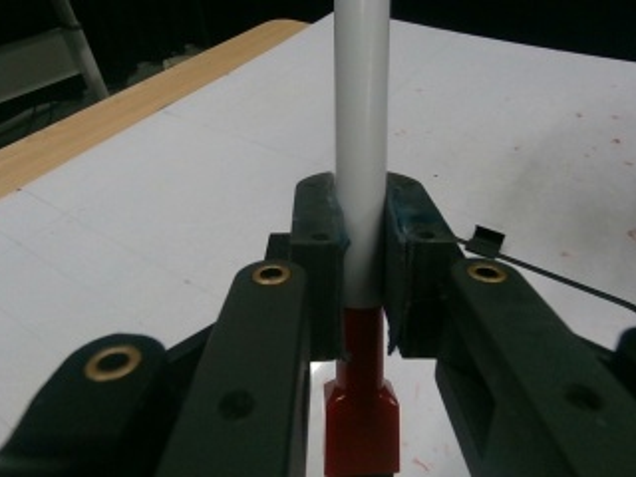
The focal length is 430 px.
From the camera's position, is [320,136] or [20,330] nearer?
[20,330]

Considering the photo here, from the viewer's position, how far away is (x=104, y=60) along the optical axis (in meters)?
1.57

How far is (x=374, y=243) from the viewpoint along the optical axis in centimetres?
9.5

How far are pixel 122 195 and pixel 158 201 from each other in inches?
1.01

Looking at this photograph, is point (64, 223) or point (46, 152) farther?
point (46, 152)

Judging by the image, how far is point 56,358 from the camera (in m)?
0.19

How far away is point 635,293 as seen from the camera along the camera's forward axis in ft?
0.67

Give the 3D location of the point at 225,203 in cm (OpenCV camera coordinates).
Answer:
(-5.6, -2.1, 26.7)

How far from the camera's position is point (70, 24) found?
56.23 inches

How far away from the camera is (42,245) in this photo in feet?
0.81

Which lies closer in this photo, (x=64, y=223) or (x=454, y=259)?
(x=454, y=259)

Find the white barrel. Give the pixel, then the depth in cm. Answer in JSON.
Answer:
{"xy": [360, 140], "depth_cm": 7.9}

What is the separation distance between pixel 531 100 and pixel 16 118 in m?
1.71

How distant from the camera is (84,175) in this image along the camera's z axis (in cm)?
29.3

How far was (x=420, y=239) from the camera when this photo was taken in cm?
7.8

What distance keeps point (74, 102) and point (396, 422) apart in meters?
1.85

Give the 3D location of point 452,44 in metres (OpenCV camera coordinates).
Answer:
(0.139, -0.201, 0.442)

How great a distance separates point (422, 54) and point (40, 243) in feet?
1.20
